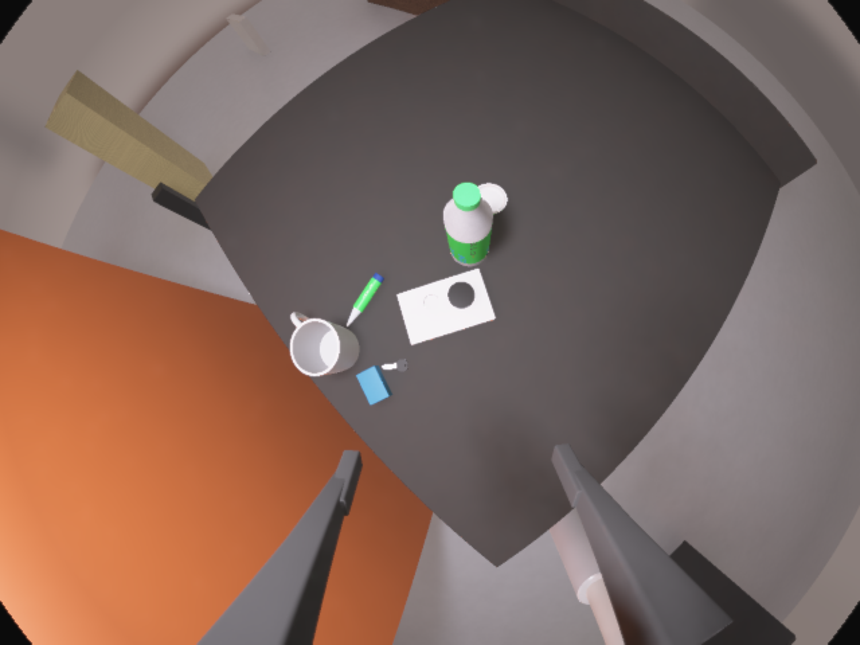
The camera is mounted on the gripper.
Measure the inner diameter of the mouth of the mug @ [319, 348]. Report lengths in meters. 0.073
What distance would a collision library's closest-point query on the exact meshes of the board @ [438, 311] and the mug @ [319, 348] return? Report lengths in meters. 0.083
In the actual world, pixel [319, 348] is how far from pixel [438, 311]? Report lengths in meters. 0.208
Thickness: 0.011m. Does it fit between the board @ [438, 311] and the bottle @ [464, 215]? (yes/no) no
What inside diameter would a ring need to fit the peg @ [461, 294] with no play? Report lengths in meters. 0.041
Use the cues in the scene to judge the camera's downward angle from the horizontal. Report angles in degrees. 80
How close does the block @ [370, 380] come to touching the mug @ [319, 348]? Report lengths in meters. 0.018
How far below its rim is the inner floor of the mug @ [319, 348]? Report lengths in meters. 0.083
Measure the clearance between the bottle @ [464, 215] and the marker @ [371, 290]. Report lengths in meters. 0.114
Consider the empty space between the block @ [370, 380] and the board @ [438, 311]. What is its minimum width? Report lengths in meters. 0.064
